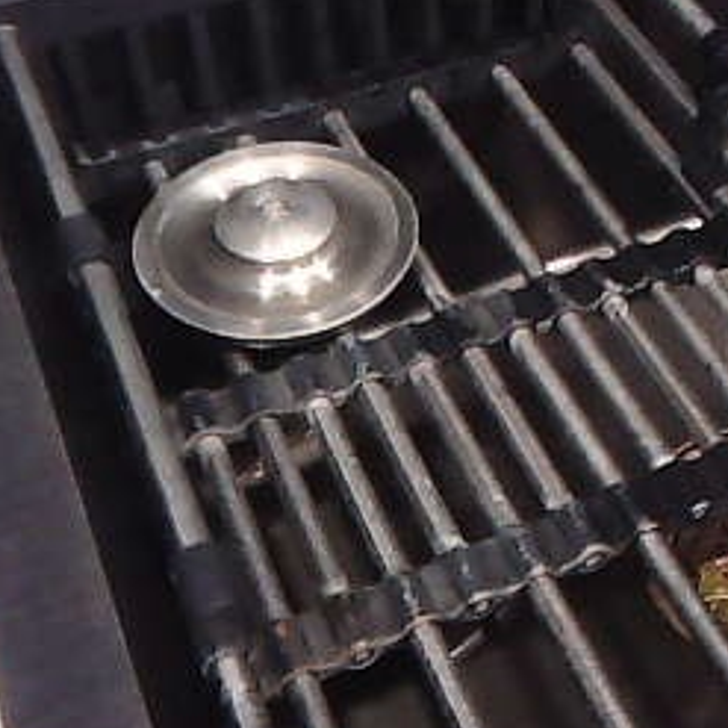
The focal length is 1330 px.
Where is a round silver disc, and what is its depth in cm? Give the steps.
Location: (278, 240)
Endpoints: (134, 241), (417, 241)
Size in the image = 417 − 134 = 283 px
Real size ≈ 8.6 cm
Distance = focal length × real size ÷ size in the image = 1330 × 8.6 ÷ 283 = 40.4 cm
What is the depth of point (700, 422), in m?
0.376
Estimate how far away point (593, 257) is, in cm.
42.1
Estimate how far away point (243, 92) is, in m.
0.455
